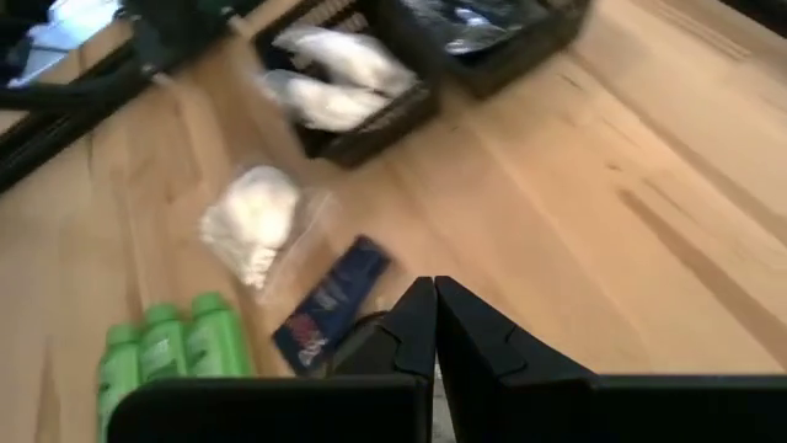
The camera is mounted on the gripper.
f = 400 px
### How much is the width of the tube (millimeters)? A rough figure will do.
36 mm wide.

### What is the longest dimension of the tube (millimeters)? A rough figure will do.
Roughly 100 mm at its longest.

### If I drew a straight line from the bottles at (166,351) to the tube at (332,302), how long would it be (millimeters)? A rough figure will do.
Estimated: 131 mm.

